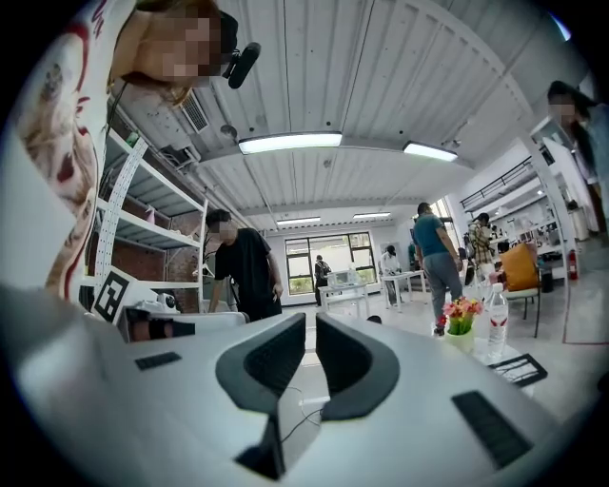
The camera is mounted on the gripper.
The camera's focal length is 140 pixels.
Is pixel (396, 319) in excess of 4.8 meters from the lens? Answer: No.
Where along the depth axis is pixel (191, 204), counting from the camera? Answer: 1.32 meters.
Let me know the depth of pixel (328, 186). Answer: 3.18 meters.
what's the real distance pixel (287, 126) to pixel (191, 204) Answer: 1.57 meters.
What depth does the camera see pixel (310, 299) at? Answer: 5.16 meters.
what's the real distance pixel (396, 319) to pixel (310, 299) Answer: 3.37 meters.
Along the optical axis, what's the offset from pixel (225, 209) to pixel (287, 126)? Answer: -1.19 meters.
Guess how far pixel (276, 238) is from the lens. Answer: 5.56 meters.
